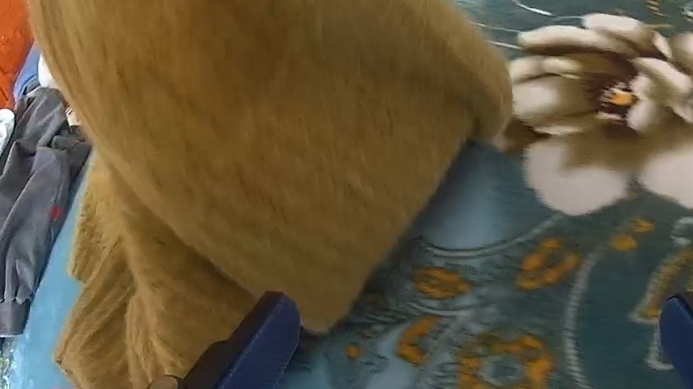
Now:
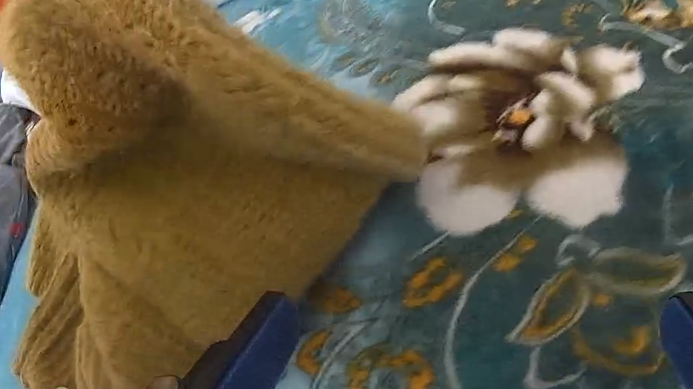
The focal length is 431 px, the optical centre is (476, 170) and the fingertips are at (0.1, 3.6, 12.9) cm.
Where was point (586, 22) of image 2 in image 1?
[671, 10]
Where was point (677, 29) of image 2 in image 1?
out of view
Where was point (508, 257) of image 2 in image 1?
[624, 237]
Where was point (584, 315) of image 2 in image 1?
out of view
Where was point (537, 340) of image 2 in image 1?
[657, 320]
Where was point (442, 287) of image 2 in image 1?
[558, 268]
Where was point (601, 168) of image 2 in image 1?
out of view
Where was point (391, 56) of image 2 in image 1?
[477, 35]
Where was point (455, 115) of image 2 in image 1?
[555, 96]
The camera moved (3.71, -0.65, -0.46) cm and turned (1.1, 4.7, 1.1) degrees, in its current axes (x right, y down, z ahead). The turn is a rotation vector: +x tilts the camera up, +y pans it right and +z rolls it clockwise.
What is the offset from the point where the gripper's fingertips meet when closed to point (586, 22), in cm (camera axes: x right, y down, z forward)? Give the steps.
In image 1: (671, 10)
Lens distortion: too large to triangulate
Depth ~ 28.8 cm
Right of the camera ~ 7.9 cm
Down from the camera ~ -10.7 cm
From the fingertips = (right, down, depth) - fingertips = (7.9, -10.7, 28.8) - (0.1, 3.6, 12.9) = (7.8, -14.3, 15.9) cm
Would the fingertips close on that exact spot? no
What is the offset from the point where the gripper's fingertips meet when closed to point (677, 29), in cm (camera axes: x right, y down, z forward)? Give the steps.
In image 1: out of view, so can't triangulate
Depth ~ 26.5 cm
Right of the camera ~ 14.0 cm
Down from the camera ~ -9.9 cm
From the fingertips = (right, down, depth) - fingertips = (14.0, -9.9, 26.5) - (0.1, 3.6, 12.9) = (13.9, -13.5, 13.6) cm
Would the fingertips close on that exact spot? no
